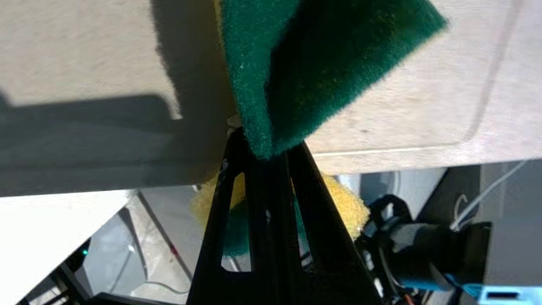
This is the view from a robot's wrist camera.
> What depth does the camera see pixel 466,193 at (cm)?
100.0 cm
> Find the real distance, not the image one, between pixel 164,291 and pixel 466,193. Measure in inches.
35.2 in
